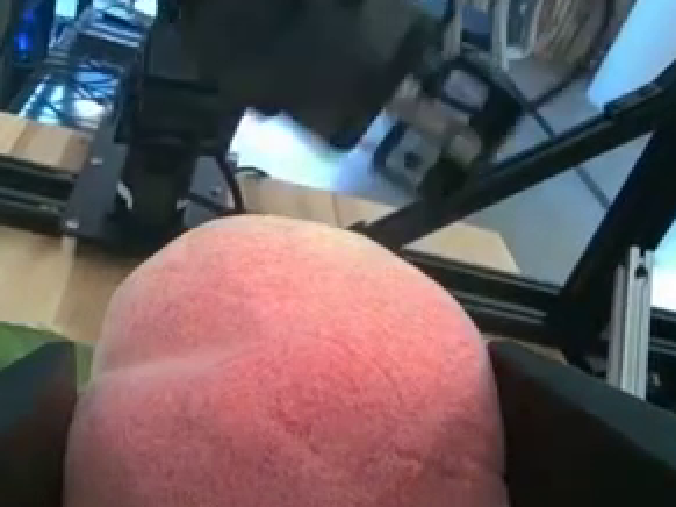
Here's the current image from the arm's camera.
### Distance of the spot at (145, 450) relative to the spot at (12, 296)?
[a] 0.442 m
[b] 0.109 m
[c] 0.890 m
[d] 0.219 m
a

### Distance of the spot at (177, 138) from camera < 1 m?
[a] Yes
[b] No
a

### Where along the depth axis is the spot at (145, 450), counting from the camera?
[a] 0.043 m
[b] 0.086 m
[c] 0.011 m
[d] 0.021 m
b

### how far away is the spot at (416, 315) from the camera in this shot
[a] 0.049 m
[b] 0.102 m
b

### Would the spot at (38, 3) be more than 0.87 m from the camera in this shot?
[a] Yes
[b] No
a

